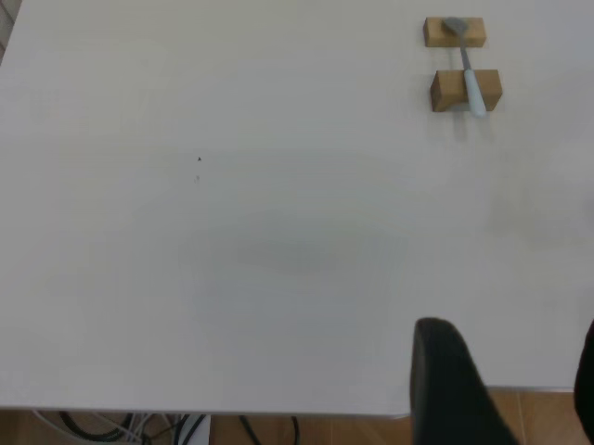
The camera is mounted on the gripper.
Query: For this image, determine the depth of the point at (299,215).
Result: 21 inches
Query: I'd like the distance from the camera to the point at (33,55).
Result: 24 inches
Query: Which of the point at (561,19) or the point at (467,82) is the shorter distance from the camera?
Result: the point at (467,82)
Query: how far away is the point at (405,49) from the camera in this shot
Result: 24 inches
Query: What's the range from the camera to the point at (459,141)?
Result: 22 inches
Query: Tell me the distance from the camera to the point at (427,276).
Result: 20 inches
